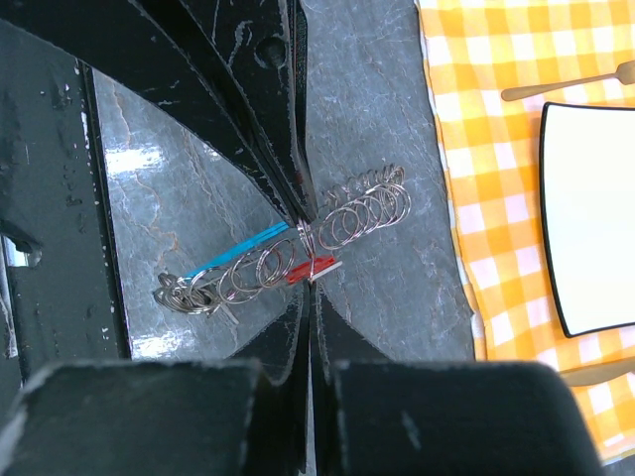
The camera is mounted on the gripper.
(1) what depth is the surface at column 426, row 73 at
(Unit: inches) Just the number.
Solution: 13.5
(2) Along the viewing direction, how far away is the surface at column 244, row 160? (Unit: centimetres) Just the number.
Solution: 12.1
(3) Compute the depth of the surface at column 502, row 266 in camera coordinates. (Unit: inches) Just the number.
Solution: 13.7
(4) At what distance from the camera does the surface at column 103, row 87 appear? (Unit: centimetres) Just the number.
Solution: 27.8
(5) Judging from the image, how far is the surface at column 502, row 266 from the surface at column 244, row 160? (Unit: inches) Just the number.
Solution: 11.8
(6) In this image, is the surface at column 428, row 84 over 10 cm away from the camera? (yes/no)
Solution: yes
